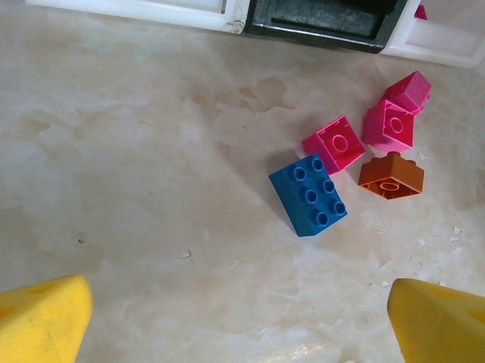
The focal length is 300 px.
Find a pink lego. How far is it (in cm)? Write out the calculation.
Pixel: (337, 144)
Edges: (322, 129), (346, 166)
Span in the image = √((346 − 322)² + (166 − 129)²) = 44 px
Real span ≈ 3.1 cm
Distance from the camera = focal length × real span / span in the image = 300 × 3.1 / 44 = 21.1 cm
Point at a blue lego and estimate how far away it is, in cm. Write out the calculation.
Pixel: (304, 185)
Edges: (292, 163), (325, 229)
Span in the image = √((325 − 292)² + (229 − 163)²) = 74 px
Real span ≈ 4.6 cm
Distance from the camera = focal length × real span / span in the image = 300 × 4.6 / 74 = 18.6 cm
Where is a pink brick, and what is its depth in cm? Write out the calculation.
Pixel: (410, 94)
Edges: (396, 83), (428, 99)
Span in the image = √((428 − 396)² + (99 − 83)²) = 36 px
Real span ≈ 3.0 cm
Distance from the camera = focal length × real span / span in the image = 300 × 3.0 / 36 = 25.0 cm
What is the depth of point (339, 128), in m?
0.212
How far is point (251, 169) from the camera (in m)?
0.204
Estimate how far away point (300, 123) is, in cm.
22.7
